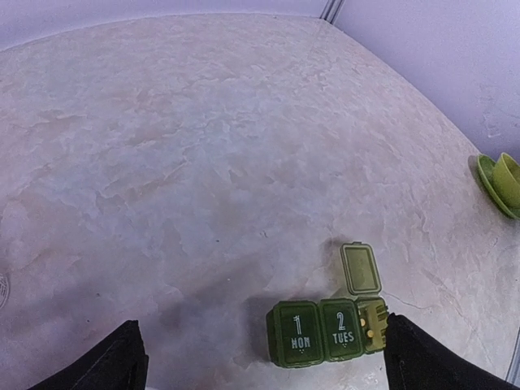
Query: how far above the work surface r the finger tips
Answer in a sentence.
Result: The tips are 0.080 metres up.
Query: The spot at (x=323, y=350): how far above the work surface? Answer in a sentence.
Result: It's 0.024 metres up.
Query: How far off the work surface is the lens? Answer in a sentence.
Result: The camera is at 0.180 metres.
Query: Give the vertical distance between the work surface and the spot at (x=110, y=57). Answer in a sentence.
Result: It's 0.000 metres up.
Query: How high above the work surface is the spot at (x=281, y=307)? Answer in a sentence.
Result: It's 0.024 metres up.
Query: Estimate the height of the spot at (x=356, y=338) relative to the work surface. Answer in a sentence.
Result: It's 0.024 metres up.
